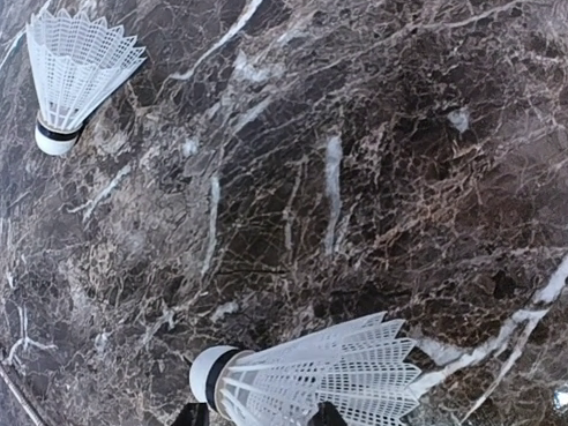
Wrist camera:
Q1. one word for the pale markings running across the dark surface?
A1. Veins

Q2. If you stretched a string from the point near (418,114) straight to the shuttlecock near (303,386), how long would it be? Measure in inches. Round it. Format: JSON
A2. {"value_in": 4}

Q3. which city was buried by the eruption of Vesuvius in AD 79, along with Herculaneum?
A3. Pompeii was buried by that eruption.

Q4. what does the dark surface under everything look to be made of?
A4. It looks like polished marble or a similar stone.

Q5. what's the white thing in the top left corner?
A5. It's a white shuttlecock.

